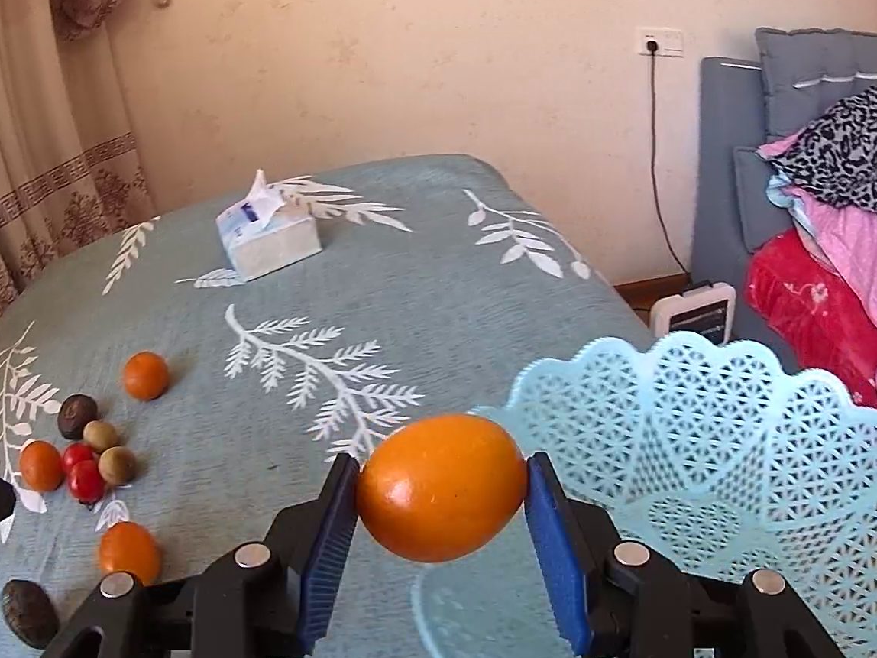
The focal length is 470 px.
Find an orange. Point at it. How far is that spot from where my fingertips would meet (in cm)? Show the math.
Where the fingertips would meet: at (440, 479), depth: about 12.9 cm
Orange: at (444, 484), depth: about 10.1 cm
Forward = object depth - fingertip depth = 10.1 - 12.9 = -2.8 cm
Right of the fingertips: about 0.1 cm
Down from the fingertips: about -0.7 cm
Distance = sqrt(forward^2 + right^2 + down^2) = sqrt((-2.8)^2 + 0.1^2 + (-0.7)^2) = 2.9 cm
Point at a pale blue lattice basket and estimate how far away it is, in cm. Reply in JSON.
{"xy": [733, 463], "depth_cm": 19.5}
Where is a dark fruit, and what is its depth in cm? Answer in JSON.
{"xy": [80, 408], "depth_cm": 29.7}
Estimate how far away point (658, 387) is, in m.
0.219
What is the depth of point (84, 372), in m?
0.367
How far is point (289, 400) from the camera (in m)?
0.308
